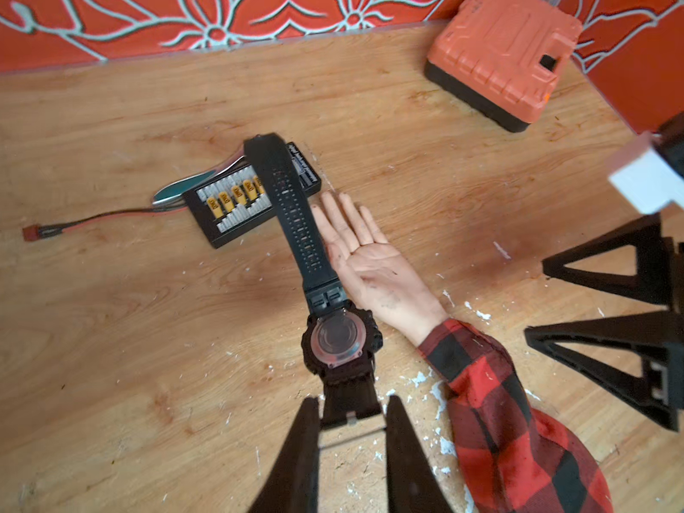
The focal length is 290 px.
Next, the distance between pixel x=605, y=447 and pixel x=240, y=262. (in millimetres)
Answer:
429 millimetres
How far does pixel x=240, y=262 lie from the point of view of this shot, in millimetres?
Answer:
322 millimetres
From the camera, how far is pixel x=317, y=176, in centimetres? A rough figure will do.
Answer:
35 centimetres
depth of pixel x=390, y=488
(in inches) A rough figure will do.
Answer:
3 inches
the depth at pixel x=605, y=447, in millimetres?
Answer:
296 millimetres
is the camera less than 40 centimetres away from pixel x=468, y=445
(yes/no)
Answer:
yes
